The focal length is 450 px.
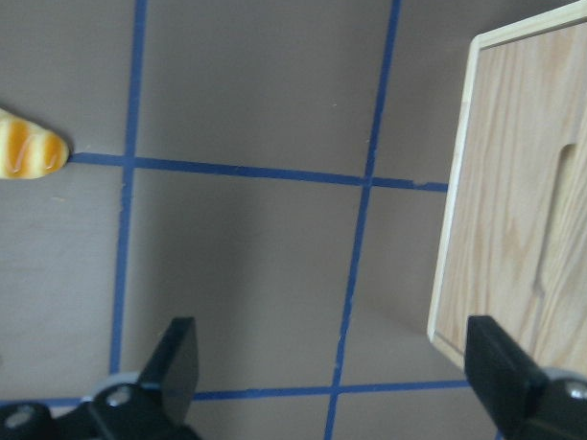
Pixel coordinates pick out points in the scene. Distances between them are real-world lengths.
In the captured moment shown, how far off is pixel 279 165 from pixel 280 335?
0.181m

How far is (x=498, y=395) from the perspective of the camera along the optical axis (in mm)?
120

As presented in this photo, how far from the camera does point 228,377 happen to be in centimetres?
47.3

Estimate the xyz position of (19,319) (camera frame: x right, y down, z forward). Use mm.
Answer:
(-251, 92, 413)

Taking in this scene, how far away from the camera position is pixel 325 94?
0.437 m

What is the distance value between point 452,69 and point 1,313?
49.6 cm

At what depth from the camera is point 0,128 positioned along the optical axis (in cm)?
35.4

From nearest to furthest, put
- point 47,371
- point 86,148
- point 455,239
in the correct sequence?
point 86,148 → point 47,371 → point 455,239

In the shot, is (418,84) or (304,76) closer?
(304,76)

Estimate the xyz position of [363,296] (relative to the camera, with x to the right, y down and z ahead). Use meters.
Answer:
(0.076, 0.084, 0.492)

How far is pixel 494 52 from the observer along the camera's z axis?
42.5 cm

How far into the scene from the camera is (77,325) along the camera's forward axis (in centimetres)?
42.6

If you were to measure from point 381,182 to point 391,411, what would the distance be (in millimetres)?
274

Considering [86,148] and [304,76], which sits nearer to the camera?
[86,148]

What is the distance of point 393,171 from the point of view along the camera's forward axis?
47.1cm

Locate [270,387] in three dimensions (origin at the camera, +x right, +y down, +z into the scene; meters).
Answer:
(-0.025, 0.182, 0.486)

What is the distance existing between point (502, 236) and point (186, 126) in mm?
307

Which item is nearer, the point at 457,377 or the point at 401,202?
the point at 401,202

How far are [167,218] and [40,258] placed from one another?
116mm

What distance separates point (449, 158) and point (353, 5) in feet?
0.613

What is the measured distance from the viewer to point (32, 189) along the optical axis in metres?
0.394

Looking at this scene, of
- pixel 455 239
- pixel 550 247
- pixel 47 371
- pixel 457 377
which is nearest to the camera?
pixel 550 247

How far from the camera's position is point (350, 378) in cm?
50.8
